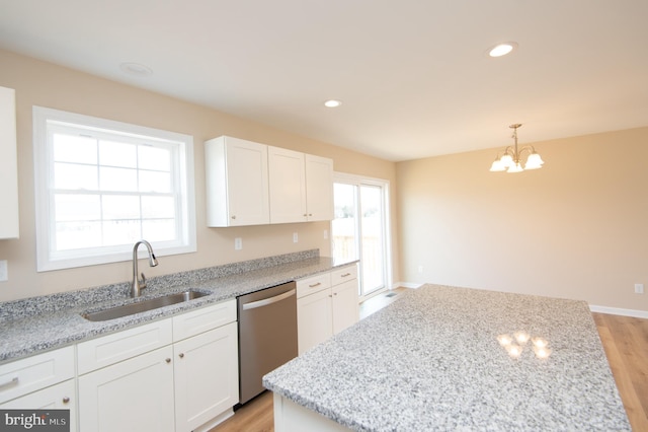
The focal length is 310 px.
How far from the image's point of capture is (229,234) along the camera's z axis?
2.93m

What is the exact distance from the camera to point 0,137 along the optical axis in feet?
5.03

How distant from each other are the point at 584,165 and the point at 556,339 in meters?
4.18

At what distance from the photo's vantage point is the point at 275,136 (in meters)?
3.49

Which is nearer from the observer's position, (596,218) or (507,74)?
(507,74)

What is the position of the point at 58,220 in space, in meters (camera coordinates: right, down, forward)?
(-1.75, 0.03, 2.03)

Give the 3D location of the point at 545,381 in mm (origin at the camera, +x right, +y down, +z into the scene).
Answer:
(669, 501, 936)

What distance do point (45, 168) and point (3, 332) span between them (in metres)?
0.97

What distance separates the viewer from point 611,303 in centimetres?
414

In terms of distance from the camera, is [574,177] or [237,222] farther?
[574,177]

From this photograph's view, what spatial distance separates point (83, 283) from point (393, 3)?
2483 millimetres

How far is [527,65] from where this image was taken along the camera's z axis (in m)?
2.14

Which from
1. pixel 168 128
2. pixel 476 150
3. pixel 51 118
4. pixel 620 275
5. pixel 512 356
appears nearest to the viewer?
pixel 512 356

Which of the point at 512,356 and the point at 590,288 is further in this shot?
the point at 590,288

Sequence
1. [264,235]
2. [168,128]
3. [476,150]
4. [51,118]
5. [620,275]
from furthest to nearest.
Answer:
[476,150], [620,275], [264,235], [168,128], [51,118]

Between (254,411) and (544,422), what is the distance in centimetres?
208

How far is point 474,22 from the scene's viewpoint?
1654mm

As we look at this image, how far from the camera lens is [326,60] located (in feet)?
6.61

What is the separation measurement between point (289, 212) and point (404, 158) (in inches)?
125

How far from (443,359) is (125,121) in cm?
252

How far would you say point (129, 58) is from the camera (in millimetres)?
1922

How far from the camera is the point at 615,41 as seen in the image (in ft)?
6.12

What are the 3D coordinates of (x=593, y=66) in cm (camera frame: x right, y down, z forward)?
(190, -105, 218)
